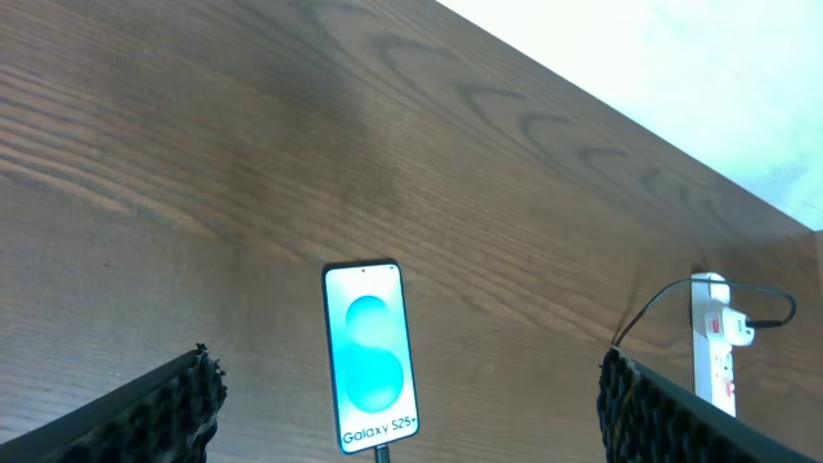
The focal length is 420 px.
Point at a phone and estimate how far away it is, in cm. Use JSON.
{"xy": [367, 323], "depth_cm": 37.4}
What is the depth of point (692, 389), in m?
0.58
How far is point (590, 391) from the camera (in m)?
0.49
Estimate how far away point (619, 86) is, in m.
0.58
